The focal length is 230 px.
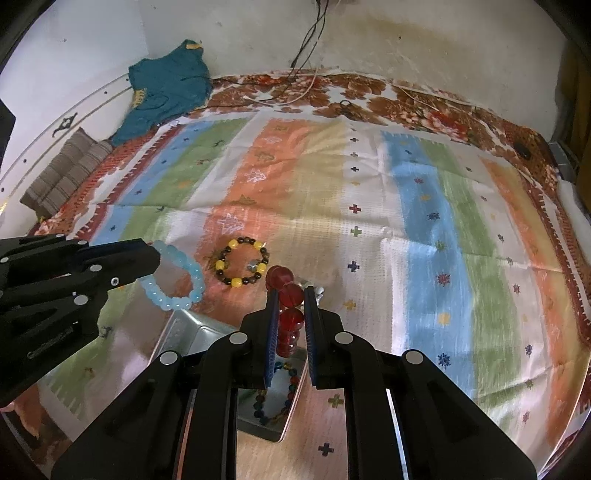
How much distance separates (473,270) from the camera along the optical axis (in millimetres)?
274

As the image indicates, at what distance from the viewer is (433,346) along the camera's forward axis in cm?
22.0

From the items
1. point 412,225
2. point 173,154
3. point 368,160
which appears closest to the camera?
point 412,225

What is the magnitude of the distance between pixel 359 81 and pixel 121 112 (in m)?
1.029

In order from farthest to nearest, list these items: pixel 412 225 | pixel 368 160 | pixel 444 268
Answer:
pixel 368 160 > pixel 412 225 > pixel 444 268

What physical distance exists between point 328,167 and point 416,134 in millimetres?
340

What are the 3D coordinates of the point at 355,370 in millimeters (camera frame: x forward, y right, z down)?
(62, 20, 41)

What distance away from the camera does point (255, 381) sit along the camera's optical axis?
6.3 cm

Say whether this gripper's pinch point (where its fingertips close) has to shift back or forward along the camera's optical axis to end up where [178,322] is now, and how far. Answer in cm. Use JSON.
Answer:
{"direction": "forward", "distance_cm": 7.0}

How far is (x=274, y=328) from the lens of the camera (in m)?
0.088

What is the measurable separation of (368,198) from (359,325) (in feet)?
0.717

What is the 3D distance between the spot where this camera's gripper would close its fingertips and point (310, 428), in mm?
156

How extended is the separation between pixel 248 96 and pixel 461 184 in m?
0.726

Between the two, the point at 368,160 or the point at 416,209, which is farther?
the point at 368,160

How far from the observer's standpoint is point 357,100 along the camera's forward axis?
24.97 inches

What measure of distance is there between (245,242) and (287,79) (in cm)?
76.9

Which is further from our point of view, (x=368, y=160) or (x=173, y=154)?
(x=173, y=154)

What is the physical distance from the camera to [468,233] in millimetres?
319

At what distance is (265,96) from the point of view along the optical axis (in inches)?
26.52

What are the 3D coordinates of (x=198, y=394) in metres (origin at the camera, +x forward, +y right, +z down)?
(0.050, -0.028, 0.044)

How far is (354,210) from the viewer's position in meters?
0.354

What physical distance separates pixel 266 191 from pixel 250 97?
525 millimetres

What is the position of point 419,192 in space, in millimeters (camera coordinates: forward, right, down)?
(381, 238, -94)

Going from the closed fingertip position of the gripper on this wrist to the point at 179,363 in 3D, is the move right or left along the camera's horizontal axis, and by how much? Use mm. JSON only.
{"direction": "left", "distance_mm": 40}

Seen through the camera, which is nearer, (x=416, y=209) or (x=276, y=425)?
(x=276, y=425)

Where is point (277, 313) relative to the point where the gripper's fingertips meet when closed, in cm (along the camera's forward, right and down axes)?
(-2.7, -0.9, -0.3)

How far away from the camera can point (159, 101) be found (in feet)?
2.093
